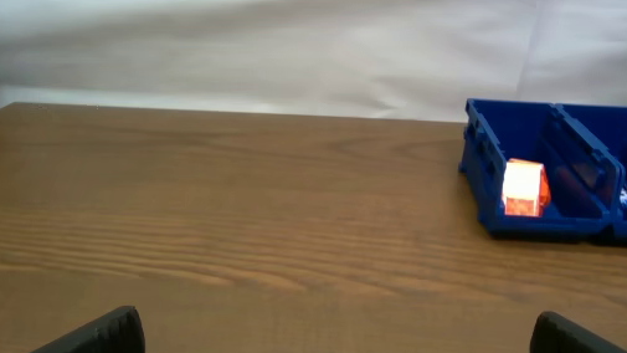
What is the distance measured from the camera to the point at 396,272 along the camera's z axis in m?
0.337

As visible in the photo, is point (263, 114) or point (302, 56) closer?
point (302, 56)

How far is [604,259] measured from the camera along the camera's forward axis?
0.344 m

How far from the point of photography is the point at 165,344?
28.1 centimetres

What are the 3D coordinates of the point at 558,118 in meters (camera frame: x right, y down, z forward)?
(0.263, -0.062, 0.421)

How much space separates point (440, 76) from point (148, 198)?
411 millimetres

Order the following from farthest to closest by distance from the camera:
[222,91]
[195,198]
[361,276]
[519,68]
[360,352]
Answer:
1. [222,91]
2. [519,68]
3. [195,198]
4. [361,276]
5. [360,352]

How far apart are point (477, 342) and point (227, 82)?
494mm

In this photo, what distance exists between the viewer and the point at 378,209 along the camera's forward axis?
0.416 m

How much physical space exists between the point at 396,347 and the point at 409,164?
263 mm

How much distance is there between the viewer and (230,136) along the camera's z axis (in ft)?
1.868

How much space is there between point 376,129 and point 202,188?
262 millimetres

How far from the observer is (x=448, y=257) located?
0.351m

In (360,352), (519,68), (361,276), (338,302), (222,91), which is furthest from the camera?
(222,91)

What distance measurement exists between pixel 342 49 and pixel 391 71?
0.077 meters

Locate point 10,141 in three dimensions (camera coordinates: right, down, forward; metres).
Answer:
(-0.413, -0.048, 0.562)

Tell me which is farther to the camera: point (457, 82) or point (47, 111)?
point (47, 111)

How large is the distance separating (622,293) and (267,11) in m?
0.510

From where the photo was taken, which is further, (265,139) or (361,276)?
(265,139)

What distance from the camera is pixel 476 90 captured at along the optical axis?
1.851 feet

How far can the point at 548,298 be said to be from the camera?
30.8cm

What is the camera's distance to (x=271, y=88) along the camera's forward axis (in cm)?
61.3

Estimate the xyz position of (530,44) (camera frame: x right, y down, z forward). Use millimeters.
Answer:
(288, -175, 523)
